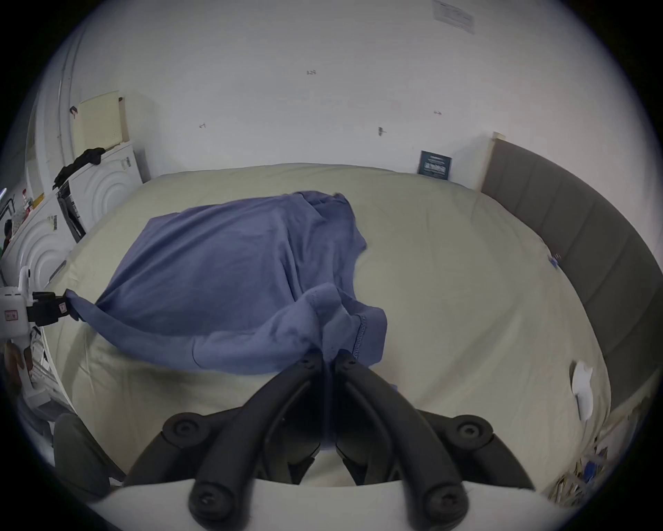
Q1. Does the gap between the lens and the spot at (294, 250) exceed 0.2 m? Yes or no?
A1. Yes

